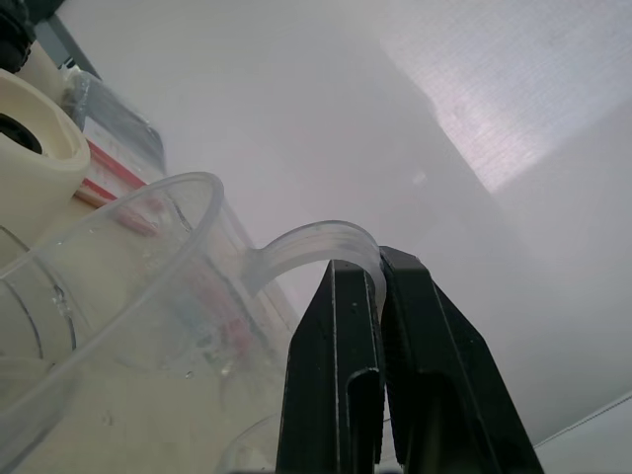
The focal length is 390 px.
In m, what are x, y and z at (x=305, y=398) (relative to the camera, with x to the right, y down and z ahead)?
(-0.001, 0.024, 0.058)

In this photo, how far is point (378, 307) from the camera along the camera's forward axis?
0.262ft

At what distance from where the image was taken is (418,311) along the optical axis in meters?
0.068

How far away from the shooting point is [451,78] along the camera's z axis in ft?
2.080

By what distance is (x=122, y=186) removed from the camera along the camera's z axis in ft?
1.368

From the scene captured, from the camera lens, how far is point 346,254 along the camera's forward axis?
0.282 ft

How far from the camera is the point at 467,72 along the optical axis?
0.626 meters

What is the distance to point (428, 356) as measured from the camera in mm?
61

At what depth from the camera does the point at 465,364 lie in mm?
61

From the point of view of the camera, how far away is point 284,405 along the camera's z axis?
0.057 metres

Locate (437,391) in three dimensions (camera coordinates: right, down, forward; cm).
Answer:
(1.9, 2.4, 6.0)

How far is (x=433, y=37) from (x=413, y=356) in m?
0.700

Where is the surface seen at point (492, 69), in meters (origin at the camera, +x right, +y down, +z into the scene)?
(0.287, -0.268, 0.616)
